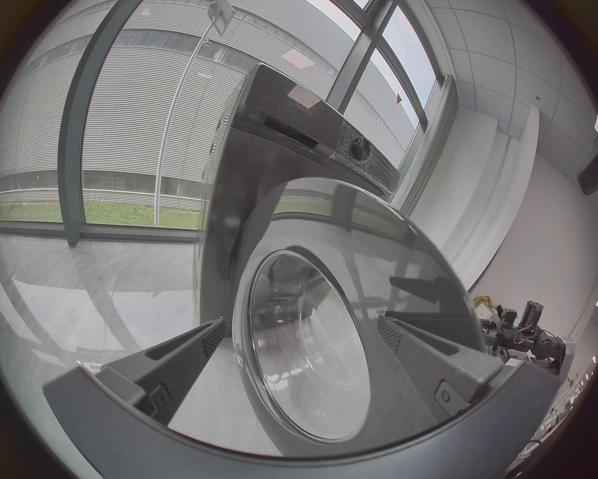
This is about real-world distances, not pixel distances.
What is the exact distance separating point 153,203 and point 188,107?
586 millimetres

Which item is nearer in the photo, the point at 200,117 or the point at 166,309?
the point at 166,309

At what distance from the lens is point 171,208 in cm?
84.6

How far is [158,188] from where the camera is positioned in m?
0.739

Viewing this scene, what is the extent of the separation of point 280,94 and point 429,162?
2442 mm

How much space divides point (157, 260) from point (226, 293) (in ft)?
2.158

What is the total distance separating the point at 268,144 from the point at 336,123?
0.161 m

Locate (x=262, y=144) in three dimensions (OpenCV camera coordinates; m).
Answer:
(-0.063, -0.166, 0.256)

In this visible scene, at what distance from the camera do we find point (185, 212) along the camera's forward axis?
91.3 cm

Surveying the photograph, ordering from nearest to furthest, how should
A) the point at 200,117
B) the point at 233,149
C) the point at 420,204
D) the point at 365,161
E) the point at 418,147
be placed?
the point at 233,149 < the point at 365,161 < the point at 200,117 < the point at 418,147 < the point at 420,204

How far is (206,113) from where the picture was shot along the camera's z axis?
660mm

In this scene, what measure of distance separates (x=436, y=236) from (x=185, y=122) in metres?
3.060

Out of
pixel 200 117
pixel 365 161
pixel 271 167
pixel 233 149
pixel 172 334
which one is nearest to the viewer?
pixel 233 149

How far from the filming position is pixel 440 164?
1832mm

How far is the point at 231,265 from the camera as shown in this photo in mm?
375

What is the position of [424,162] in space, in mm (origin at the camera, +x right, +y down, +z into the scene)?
(1602, -965, 1608)

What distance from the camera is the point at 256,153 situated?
0.262 metres

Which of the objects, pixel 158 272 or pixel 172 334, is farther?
pixel 158 272

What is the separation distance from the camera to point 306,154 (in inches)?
12.12

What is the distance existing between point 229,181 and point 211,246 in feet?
0.480

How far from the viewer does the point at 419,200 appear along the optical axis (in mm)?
2143

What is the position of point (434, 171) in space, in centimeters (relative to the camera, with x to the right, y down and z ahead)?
(209.9, -104.2, 191.4)

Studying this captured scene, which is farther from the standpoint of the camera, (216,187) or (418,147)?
(418,147)
